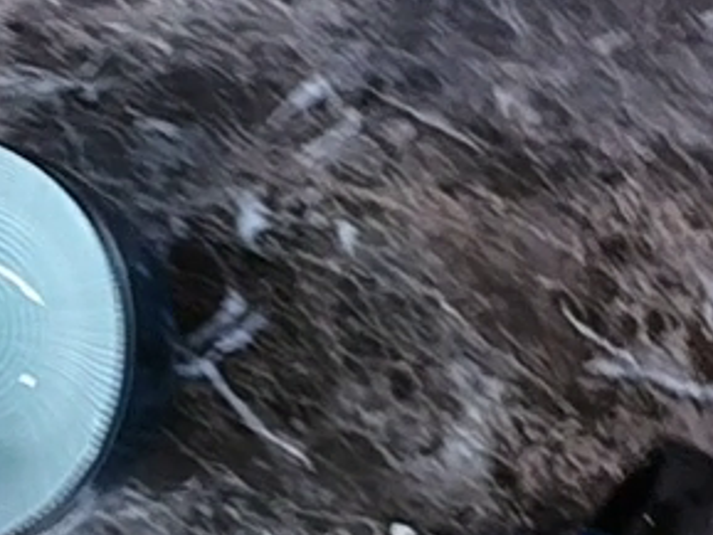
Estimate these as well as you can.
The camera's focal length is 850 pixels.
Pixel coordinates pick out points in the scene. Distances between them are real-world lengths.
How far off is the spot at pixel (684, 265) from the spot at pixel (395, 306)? 3.5 in
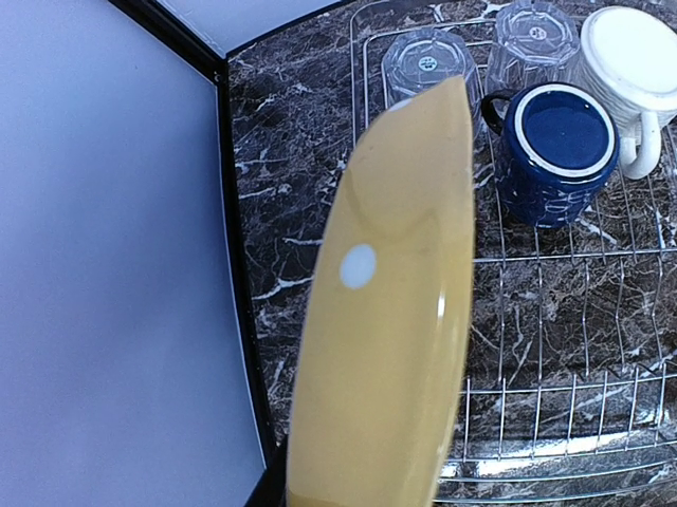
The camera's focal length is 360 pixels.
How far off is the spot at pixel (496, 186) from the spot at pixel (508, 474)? 9.8 in
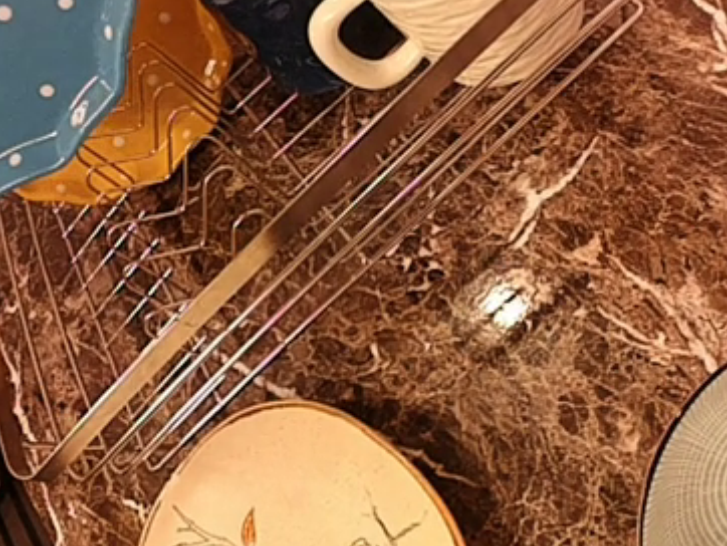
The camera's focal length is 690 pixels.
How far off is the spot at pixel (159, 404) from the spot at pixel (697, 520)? 12.5 in
